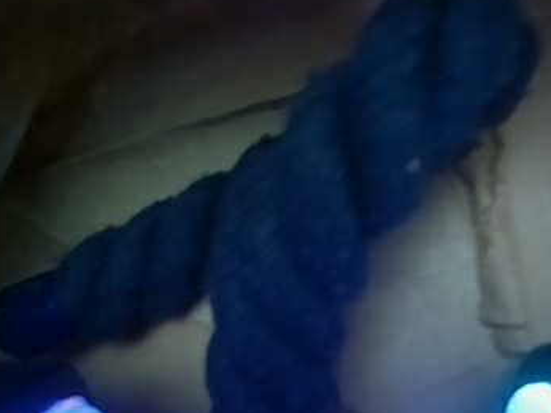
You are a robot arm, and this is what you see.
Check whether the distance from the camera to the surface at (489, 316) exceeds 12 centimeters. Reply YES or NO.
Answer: NO
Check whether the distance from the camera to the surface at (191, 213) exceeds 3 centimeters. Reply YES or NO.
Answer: YES
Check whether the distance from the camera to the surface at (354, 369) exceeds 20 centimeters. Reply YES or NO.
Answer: NO
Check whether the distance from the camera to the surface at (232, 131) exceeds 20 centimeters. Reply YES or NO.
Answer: NO
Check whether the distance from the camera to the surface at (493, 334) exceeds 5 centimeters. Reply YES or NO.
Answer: YES
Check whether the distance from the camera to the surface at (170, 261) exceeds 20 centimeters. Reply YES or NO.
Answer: NO
